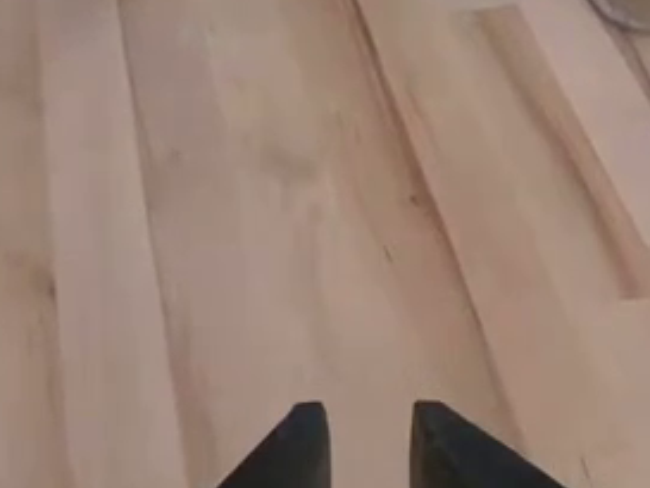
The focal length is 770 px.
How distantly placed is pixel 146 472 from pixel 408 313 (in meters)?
0.134

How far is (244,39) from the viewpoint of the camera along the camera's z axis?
17.64 inches

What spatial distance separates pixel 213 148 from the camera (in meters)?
0.401

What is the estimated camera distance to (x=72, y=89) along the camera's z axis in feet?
1.382

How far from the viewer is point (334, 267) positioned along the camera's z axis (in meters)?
0.363

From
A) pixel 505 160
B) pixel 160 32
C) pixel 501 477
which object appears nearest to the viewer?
pixel 501 477

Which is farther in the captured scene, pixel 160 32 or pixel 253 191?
pixel 160 32

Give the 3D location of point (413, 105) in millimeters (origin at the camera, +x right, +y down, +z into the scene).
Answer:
(47, -73, 424)

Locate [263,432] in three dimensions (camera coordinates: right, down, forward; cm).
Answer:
(-2.6, 7.8, 31.6)

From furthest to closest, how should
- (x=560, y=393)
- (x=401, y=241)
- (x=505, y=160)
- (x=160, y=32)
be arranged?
(x=160, y=32), (x=505, y=160), (x=401, y=241), (x=560, y=393)

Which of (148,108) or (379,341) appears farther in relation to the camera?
(148,108)

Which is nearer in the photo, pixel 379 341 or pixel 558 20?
pixel 379 341

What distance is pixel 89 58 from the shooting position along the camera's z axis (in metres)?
0.434

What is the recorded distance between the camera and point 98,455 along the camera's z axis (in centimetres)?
30.7

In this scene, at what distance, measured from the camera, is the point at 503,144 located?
1.352 ft

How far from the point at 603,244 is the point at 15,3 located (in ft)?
1.165

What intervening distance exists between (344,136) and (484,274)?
0.105 metres

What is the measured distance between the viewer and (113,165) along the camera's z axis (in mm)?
392

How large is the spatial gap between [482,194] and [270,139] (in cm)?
11.2

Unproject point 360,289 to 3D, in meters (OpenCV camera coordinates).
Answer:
(0.016, 0.021, 0.358)

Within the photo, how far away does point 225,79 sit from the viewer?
1.408ft

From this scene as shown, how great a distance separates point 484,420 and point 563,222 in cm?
11.5

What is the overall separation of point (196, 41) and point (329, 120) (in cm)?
9.5
